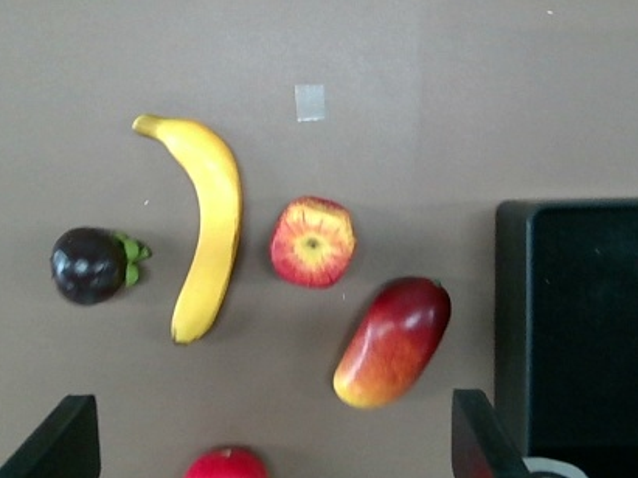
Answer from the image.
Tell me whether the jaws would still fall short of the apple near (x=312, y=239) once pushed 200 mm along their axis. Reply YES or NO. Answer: YES
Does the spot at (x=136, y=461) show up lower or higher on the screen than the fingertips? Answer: lower
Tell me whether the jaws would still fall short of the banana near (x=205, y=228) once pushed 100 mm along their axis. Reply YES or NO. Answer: YES
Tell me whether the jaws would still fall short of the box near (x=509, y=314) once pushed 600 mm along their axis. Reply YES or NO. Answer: NO
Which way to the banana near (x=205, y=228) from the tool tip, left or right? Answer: left
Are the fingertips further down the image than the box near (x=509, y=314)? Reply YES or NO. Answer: YES
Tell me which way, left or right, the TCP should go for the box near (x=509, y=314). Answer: right
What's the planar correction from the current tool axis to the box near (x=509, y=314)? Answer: right 162 mm; down 71 mm
